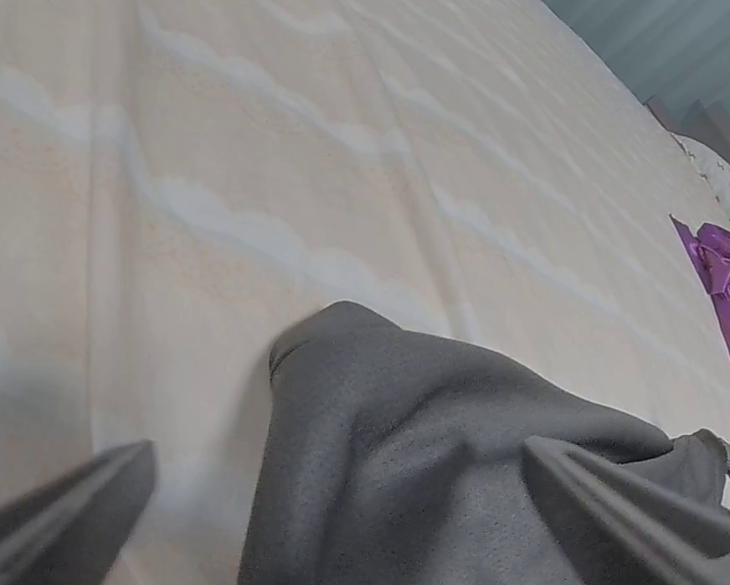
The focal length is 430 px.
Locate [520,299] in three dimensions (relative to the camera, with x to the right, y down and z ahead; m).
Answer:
(0.077, 0.005, 0.213)

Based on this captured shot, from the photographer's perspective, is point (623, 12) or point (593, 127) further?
point (623, 12)

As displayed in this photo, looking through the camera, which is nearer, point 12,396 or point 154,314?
point 12,396

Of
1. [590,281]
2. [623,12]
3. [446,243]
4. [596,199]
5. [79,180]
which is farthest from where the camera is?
[623,12]

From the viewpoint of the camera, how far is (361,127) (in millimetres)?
192

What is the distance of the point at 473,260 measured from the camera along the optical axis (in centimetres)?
20.2

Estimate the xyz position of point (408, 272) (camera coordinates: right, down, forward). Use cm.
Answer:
(1.7, -0.7, 17.0)

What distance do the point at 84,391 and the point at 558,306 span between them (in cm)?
22.7

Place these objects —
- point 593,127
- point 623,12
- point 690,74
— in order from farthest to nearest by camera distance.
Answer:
1. point 690,74
2. point 623,12
3. point 593,127

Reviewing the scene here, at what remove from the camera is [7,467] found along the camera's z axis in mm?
71

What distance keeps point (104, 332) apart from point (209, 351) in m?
0.027

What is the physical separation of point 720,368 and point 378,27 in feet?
1.704

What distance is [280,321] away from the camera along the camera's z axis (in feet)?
0.415

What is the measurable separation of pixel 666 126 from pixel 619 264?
67.84 inches

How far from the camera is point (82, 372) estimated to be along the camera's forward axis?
0.289ft

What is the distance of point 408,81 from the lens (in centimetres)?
24.4

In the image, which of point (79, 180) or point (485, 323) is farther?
point (485, 323)

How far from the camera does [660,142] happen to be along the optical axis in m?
1.001

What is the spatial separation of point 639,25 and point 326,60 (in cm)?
176.0

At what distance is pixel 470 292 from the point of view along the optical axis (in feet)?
0.613

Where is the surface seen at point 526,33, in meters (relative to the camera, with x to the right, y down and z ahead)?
(0.252, -0.382, 0.568)

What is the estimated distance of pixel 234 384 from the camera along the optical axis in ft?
0.362

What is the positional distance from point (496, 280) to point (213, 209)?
0.137 meters
